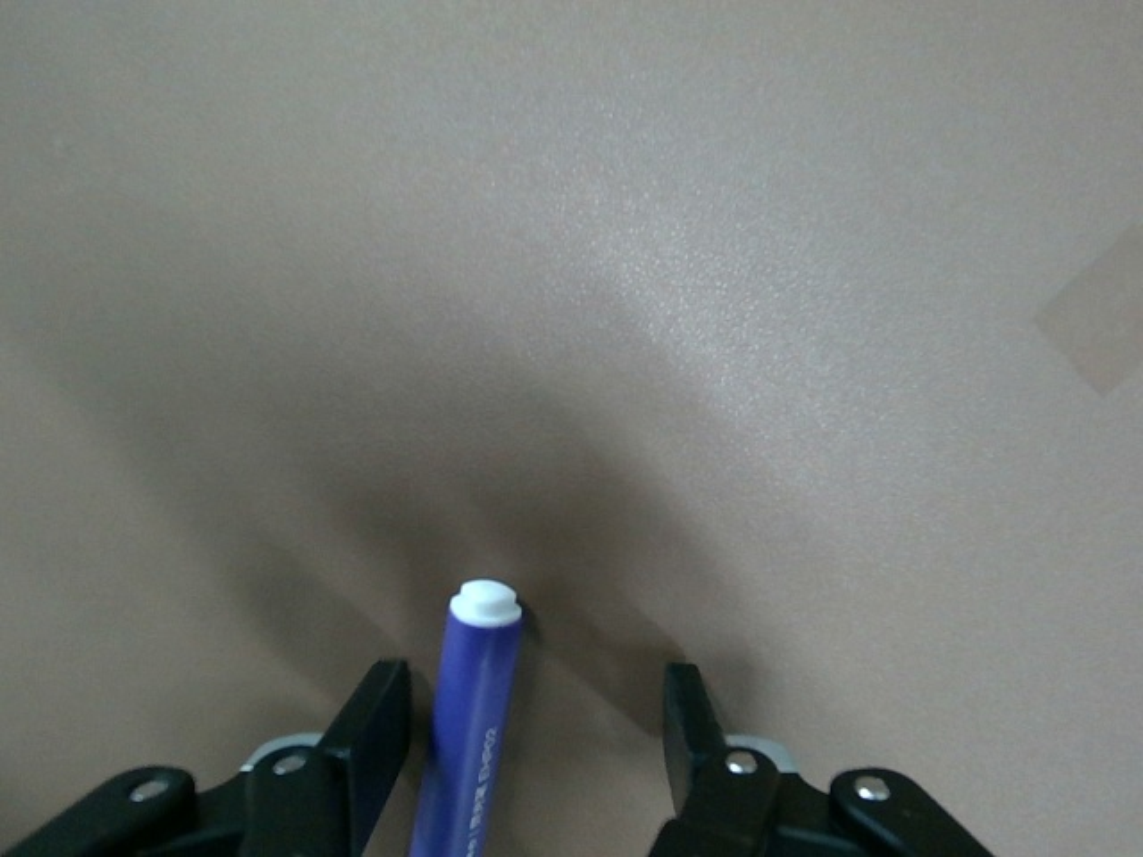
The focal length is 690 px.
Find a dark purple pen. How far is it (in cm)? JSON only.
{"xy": [468, 732], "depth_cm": 13.9}
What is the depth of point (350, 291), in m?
0.14
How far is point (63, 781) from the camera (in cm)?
15.6
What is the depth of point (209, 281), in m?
0.14
